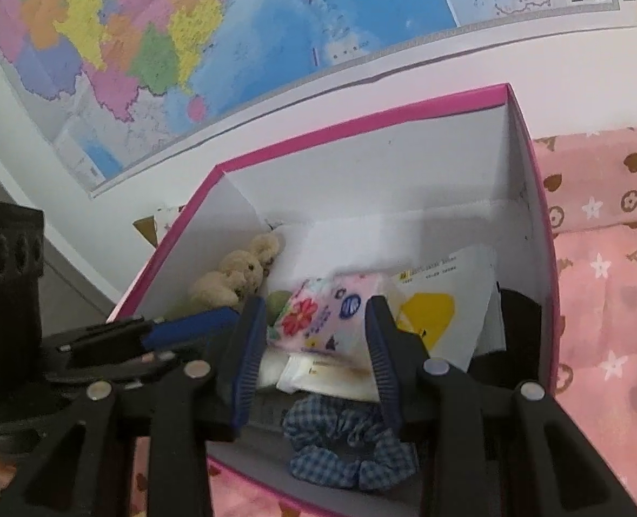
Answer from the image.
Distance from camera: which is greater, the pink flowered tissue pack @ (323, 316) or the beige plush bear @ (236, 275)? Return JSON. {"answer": "beige plush bear"}
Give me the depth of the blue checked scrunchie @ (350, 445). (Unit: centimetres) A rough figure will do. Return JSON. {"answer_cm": 18}
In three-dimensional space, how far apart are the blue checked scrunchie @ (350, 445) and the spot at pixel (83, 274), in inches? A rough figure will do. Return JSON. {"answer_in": 58}
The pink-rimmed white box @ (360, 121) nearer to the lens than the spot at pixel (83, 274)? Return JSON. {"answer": true}
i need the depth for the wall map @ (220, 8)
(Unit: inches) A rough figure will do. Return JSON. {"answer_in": 8}
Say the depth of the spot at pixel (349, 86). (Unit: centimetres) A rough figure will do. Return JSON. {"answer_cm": 25}
